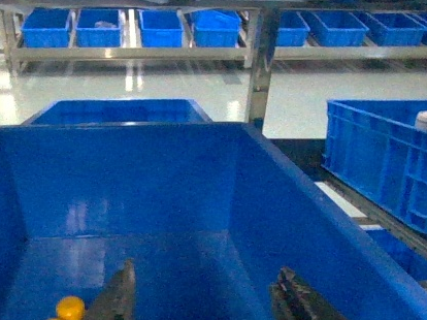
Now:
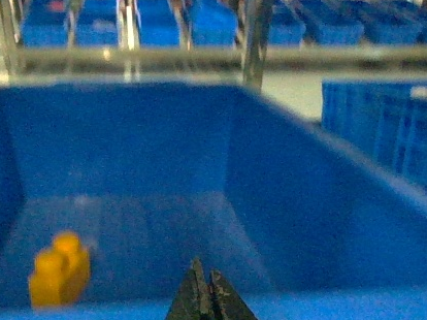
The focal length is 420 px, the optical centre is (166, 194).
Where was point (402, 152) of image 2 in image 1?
[410, 184]
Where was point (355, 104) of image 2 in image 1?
[361, 128]
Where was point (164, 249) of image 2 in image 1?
[168, 299]
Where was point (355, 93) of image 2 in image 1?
[361, 115]
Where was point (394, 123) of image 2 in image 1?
[401, 155]
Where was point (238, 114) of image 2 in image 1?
[244, 155]
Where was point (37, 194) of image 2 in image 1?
[40, 232]
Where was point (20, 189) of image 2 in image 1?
[22, 228]
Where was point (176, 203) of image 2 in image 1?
[181, 243]
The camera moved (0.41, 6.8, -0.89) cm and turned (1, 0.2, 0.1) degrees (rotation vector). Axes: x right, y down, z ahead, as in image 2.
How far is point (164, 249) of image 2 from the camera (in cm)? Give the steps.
Same point in image 1: (168, 299)
Lens distortion: small
With the camera's turn undone = (168, 299) rotated by (-1, -0.2, -0.1) degrees = (167, 307)
Shift in y = 307 - 249 = 58 px
Pixels from centre = 307 - 194 = 113 px
Depth = (focal length * move down - pixels from centre * move ahead) / shift = (420 * 6.8 - 113 * (-0.89)) / 58 = (2856 - (-100.57)) / 58 = 2956.57 / 58 = 51.0 cm
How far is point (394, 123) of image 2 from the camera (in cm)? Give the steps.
Same point in image 1: (401, 155)
Lens distortion: small
With the camera's turn undone = (401, 155) rotated by (-1, -0.2, -0.1) degrees = (399, 162)
Shift in y = 162 - 123 = 39 px
Pixels from centre = 162 - 194 = -32 px
Depth = (focal length * move down - pixels from centre * move ahead) / shift = (420 * 6.8 - (-32) * (-0.89)) / 39 = (2856 - 28.48) / 39 = 2827.52 / 39 = 72.5 cm
